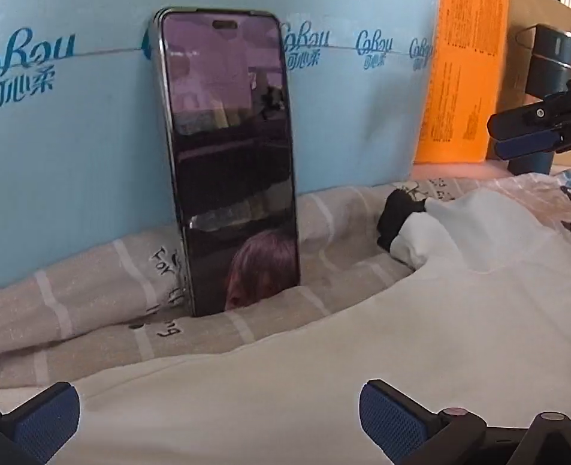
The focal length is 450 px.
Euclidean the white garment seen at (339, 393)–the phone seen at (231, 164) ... 122 mm.
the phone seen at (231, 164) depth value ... 224 mm.
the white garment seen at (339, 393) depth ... 182 mm.
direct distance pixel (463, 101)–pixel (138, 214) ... 474 mm.
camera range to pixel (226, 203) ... 226 mm.
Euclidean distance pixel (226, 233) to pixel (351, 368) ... 92 mm.
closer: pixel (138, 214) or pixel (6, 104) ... Pixel (6, 104).
